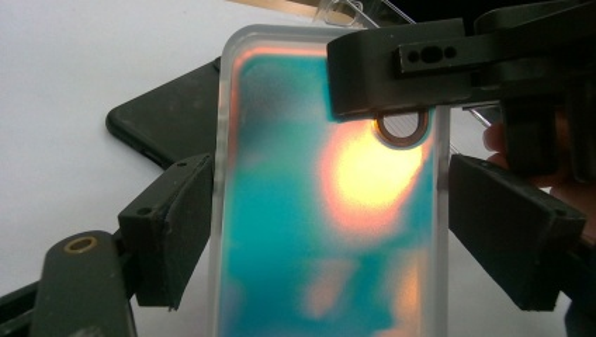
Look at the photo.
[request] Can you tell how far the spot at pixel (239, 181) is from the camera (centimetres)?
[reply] 9.2 cm
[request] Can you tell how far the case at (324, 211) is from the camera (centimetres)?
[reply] 8.9 cm
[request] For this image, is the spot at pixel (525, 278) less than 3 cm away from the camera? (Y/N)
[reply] N
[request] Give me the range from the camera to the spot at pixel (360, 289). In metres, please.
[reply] 0.086 m
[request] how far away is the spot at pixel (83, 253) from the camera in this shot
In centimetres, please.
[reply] 6.2 cm
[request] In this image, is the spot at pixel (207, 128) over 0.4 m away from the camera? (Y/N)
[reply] N
